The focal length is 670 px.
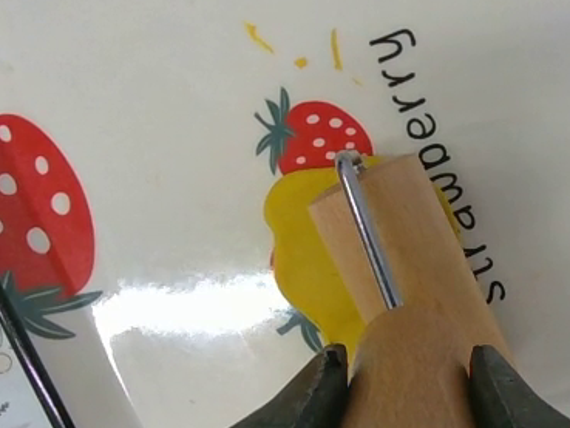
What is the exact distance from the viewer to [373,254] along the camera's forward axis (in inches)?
7.82

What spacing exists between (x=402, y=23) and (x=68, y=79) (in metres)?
0.121

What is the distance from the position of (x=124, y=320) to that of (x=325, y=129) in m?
0.103

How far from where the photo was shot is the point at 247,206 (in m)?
0.255

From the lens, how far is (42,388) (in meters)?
0.261

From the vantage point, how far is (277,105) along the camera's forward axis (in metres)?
0.253

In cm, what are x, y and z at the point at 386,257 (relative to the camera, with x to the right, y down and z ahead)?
(3.1, 1.3, 20.0)

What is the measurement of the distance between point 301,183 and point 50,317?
105 mm

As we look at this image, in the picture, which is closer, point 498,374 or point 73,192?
point 498,374

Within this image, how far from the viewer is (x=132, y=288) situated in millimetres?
260

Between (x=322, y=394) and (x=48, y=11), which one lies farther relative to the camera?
(x=48, y=11)

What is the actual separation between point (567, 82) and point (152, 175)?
15.8cm

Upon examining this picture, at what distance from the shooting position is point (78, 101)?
0.858 feet

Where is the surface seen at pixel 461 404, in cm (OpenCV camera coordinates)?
(3.2, 3.4, 11.5)

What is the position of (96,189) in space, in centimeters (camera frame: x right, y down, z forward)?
(-6.7, -0.8, 26.1)

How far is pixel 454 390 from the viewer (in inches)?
4.79

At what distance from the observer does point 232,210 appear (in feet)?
0.838

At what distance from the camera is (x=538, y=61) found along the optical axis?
0.242 meters

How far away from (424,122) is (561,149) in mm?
53

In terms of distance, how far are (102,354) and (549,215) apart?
0.176 meters
